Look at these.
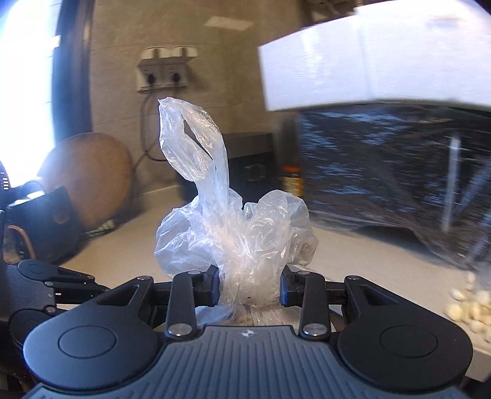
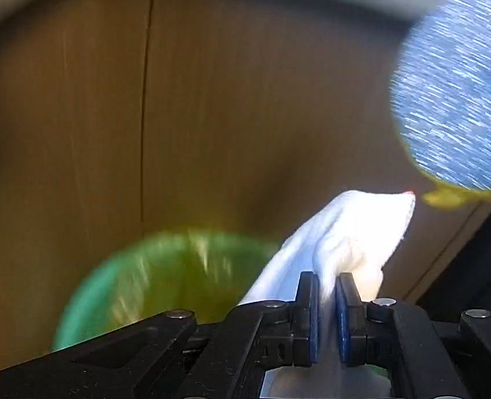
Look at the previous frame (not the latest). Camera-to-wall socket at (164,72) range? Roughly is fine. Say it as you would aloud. six hundred ninety-seven millimetres
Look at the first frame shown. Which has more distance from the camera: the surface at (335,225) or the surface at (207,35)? the surface at (207,35)
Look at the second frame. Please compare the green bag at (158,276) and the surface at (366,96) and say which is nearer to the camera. the surface at (366,96)
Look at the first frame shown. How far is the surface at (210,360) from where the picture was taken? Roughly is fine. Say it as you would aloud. forty-six millimetres
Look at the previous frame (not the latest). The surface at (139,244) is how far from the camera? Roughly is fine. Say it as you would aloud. five hundred thirty-three millimetres
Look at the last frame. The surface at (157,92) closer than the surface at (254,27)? no
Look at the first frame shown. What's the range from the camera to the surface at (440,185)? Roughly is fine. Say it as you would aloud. two hundred fifty-three millimetres
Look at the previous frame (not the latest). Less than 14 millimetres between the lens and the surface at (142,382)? no
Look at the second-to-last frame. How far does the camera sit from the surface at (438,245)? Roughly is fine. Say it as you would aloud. two hundred eighty millimetres
